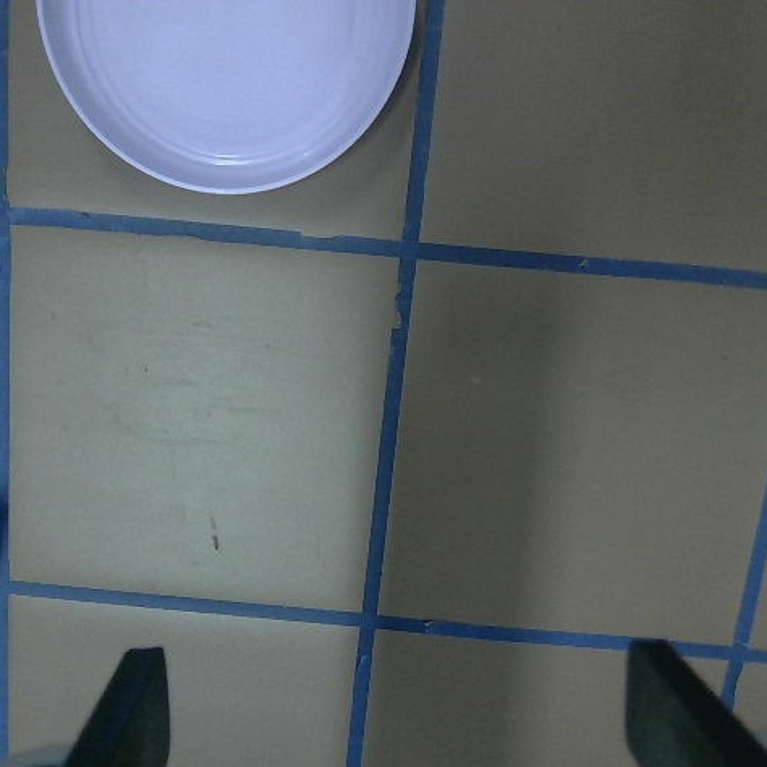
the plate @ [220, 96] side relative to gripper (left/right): left
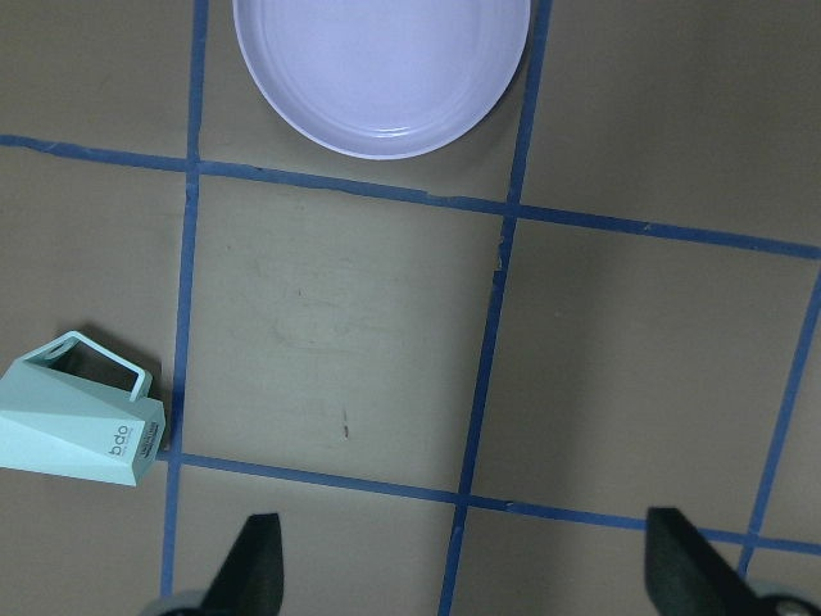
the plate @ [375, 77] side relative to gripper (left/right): left
